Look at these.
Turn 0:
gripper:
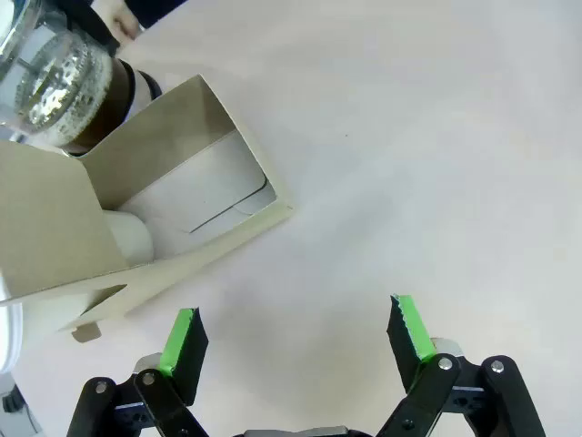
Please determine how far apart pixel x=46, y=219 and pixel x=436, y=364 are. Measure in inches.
6.4 in
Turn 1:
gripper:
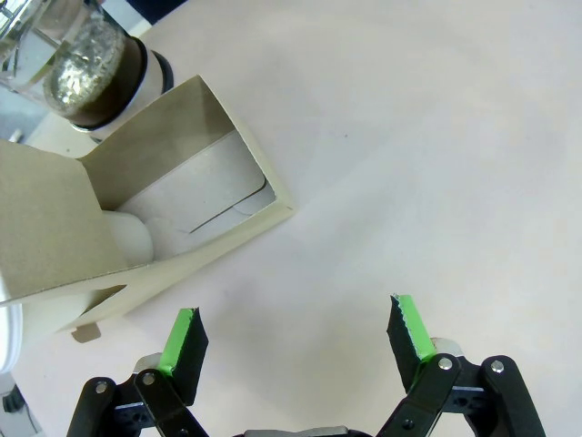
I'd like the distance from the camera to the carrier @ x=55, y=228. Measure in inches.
4.7 in
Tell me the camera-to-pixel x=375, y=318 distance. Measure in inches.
9.1 in
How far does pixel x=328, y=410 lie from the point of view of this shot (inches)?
9.1 in
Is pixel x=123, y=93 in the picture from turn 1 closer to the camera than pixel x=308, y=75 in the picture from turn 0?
yes
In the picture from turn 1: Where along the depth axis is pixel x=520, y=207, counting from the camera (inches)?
8.7 in
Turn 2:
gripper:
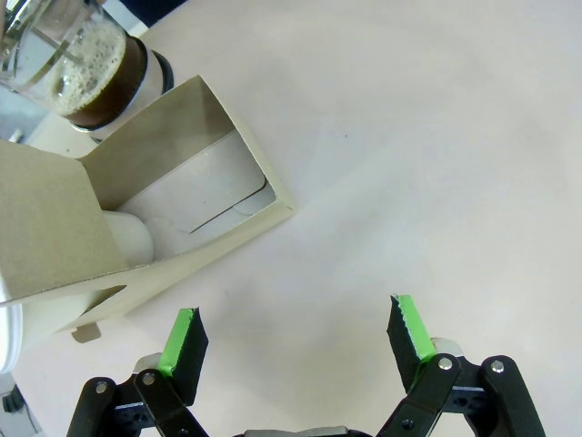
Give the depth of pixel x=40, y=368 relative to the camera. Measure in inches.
10.6 in
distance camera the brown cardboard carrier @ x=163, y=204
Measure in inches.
10.2 in
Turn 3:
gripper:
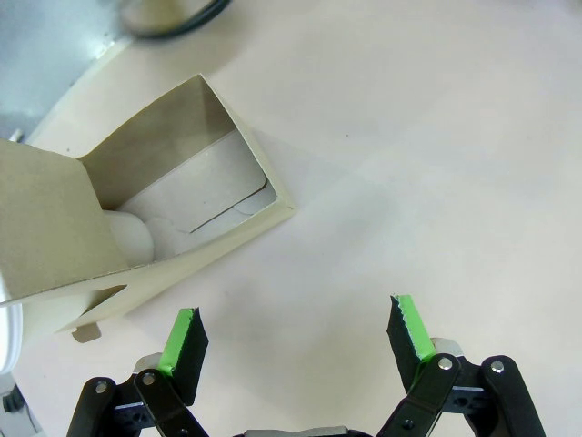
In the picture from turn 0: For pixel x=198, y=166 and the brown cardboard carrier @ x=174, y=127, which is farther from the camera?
pixel x=198, y=166
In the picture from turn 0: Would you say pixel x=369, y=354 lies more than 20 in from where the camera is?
no
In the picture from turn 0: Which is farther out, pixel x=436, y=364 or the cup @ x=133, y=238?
the cup @ x=133, y=238
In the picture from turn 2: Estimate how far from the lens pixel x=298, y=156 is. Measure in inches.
9.7 in
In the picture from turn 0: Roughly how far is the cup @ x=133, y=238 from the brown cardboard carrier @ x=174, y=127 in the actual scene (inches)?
3.5 in
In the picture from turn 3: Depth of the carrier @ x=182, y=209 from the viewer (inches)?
10.1 in
